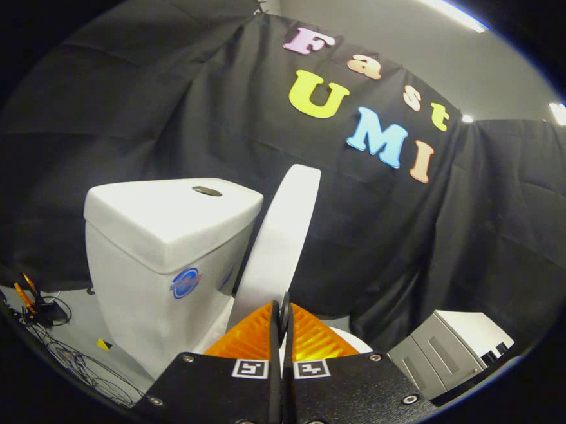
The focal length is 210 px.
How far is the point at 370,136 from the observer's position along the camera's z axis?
42.48 inches

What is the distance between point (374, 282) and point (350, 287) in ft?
0.586

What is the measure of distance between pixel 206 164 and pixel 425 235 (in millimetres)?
1401

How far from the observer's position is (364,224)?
1.132 m

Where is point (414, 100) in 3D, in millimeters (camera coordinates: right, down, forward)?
(941, -936, 1103)

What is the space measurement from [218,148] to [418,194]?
1.233 meters

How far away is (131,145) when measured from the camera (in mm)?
755

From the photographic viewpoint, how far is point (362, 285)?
1.208 metres

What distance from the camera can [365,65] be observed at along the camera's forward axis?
3.347 feet

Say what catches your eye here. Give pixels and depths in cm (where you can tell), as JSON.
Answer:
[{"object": "round blue sticker", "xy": [185, 282]}, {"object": "white toilet tank", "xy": [151, 260]}, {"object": "black cloth wall", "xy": [139, 118], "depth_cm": 72.1}, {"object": "toilet lid", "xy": [280, 241]}, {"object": "grey cabinet", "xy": [447, 350]}]

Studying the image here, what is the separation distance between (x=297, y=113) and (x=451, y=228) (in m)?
1.238

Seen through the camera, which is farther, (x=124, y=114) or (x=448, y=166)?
(x=448, y=166)

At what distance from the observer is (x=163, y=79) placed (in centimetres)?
69.7

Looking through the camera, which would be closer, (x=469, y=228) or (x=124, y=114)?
(x=124, y=114)

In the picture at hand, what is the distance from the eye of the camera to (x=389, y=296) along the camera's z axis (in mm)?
1178

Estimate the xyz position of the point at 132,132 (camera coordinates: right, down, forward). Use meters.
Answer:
(-0.694, -0.426, 0.723)

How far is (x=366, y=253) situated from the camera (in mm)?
1165

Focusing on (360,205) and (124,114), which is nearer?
(124,114)
